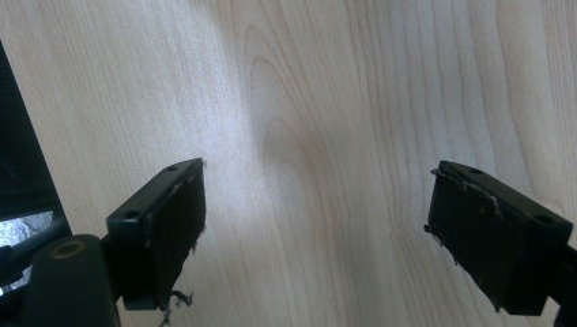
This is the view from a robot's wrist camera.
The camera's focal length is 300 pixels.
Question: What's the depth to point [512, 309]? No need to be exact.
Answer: approx. 7 cm

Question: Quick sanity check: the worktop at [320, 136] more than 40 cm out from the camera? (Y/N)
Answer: N

